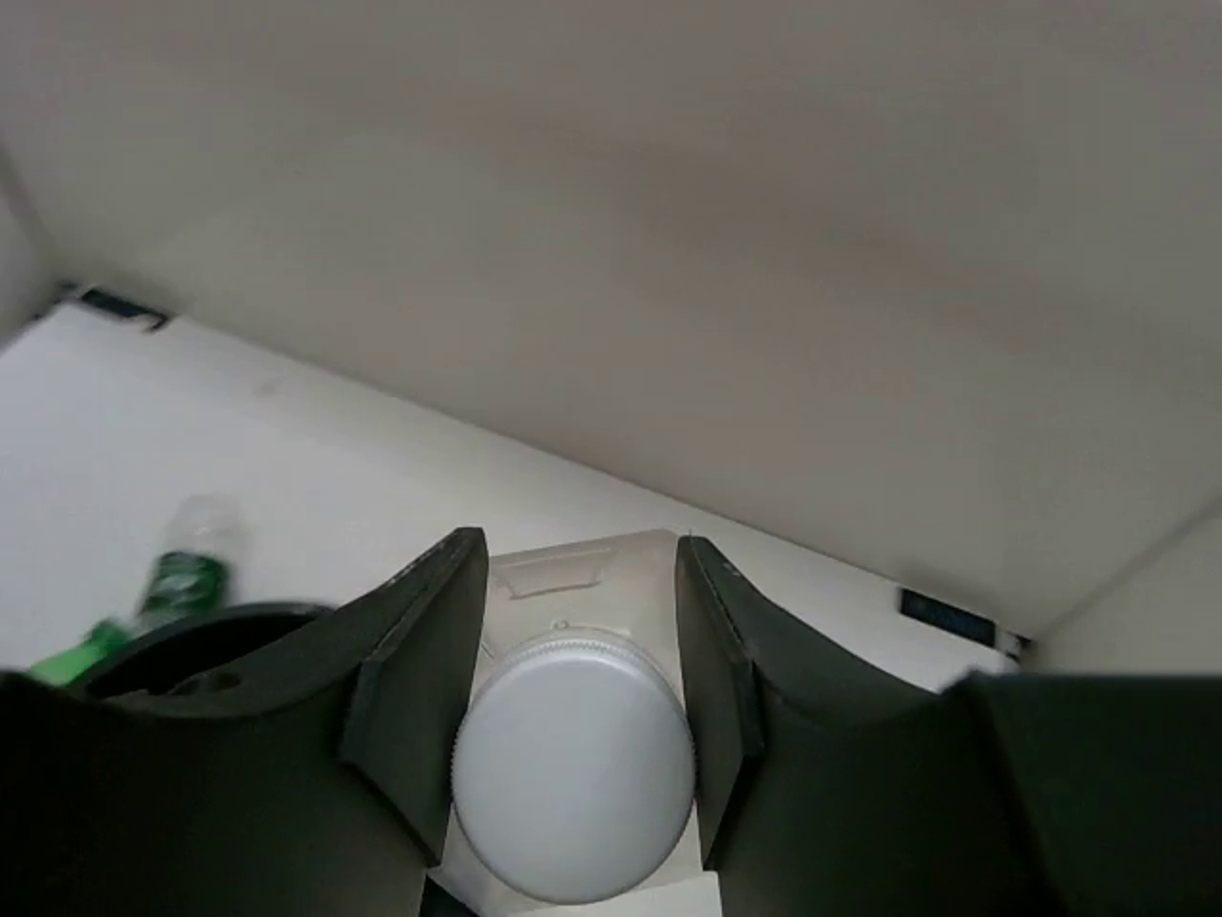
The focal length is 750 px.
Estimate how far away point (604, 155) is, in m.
0.543
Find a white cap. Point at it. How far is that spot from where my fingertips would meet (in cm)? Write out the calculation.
Where the fingertips would meet: pixel (579, 553), depth ~ 14.9 cm
White cap: pixel (617, 744), depth ~ 10.5 cm
Forward = object depth - fingertip depth = 10.5 - 14.9 = -4.4 cm
Right of the fingertips ~ 0.7 cm
Down from the fingertips ~ 2.2 cm
Straight-line distance = sqrt(forward**2 + right**2 + down**2) = sqrt((-4.4)**2 + 0.7**2 + 2.2**2) = 5.0 cm
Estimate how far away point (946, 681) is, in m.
0.741
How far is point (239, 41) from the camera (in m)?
0.567
